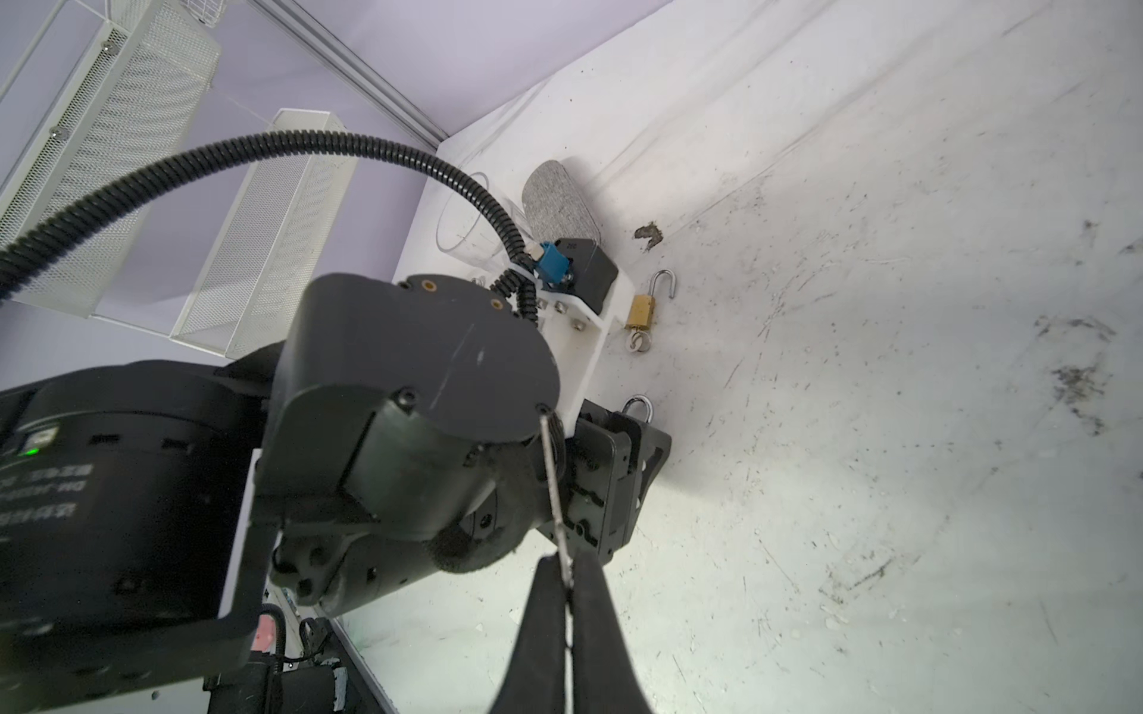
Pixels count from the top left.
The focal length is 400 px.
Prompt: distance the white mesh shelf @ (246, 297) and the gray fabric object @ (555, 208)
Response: 47.9 cm

